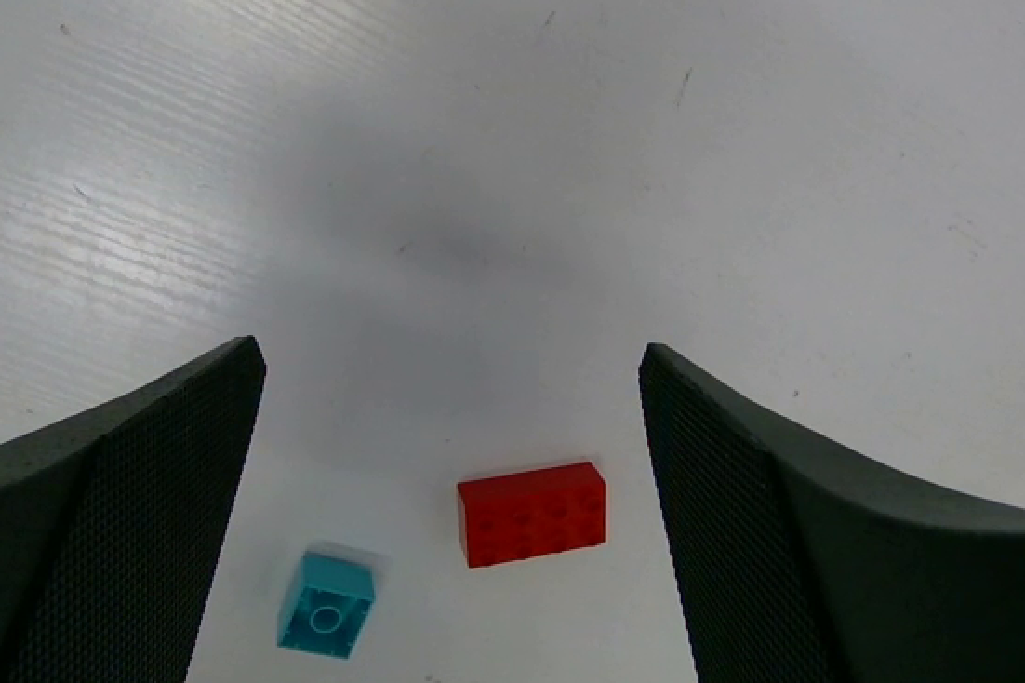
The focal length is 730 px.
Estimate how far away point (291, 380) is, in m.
0.293
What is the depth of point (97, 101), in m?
0.253
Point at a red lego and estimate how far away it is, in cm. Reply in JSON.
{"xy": [547, 510], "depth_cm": 31.5}
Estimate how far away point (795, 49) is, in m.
0.307
